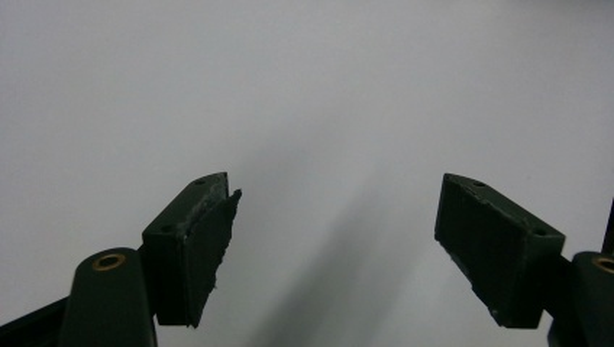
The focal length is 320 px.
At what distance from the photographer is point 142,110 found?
201 millimetres

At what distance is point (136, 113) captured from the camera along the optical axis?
200 millimetres

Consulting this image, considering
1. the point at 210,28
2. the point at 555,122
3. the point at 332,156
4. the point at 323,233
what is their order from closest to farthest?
the point at 323,233 → the point at 332,156 → the point at 555,122 → the point at 210,28

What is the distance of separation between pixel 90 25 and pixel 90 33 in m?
0.011

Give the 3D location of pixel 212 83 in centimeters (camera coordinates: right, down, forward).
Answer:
(-6.5, -6.2, 21.5)

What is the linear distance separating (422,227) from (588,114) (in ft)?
0.508

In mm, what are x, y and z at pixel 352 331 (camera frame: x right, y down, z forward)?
(21, 72, 143)

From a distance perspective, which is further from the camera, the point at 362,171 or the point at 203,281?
the point at 362,171

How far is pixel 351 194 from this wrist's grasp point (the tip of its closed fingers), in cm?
6.6

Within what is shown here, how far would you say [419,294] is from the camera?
0.499 ft

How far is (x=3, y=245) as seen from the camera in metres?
0.154

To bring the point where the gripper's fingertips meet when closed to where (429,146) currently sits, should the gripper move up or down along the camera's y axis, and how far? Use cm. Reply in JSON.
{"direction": "up", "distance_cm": 2.4}

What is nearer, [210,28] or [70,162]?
[70,162]

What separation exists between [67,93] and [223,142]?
114mm

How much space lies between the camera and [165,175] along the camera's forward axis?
0.585 feet

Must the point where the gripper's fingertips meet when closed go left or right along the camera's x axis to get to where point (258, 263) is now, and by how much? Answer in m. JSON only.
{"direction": "left", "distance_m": 0.034}

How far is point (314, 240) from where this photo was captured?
6.43 inches

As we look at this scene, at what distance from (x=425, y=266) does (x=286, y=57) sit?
16.8cm

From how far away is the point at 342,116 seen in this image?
205mm

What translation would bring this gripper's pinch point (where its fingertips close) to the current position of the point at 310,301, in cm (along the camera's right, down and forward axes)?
(-0.8, 5.3, 3.5)

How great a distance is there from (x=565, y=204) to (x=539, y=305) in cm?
14.7

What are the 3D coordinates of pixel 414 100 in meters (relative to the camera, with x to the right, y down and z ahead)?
(0.073, -0.050, 0.214)

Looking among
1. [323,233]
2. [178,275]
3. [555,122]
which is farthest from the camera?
[555,122]

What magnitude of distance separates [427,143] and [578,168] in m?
0.093

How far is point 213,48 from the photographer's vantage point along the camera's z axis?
0.232m

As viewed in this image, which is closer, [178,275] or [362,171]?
[178,275]

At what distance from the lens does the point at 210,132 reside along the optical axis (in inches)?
7.65
